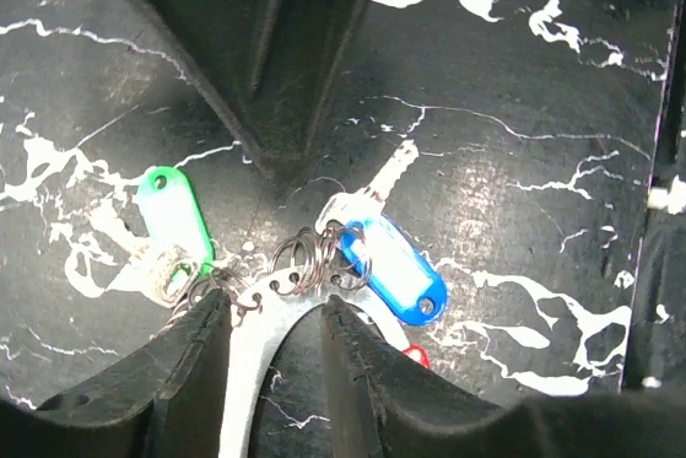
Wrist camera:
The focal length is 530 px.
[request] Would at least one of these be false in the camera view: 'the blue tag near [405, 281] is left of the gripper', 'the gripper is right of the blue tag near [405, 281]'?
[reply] yes
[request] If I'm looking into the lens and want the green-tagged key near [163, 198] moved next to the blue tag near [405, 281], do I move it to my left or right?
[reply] left
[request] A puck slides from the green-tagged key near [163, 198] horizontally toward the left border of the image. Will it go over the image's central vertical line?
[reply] no
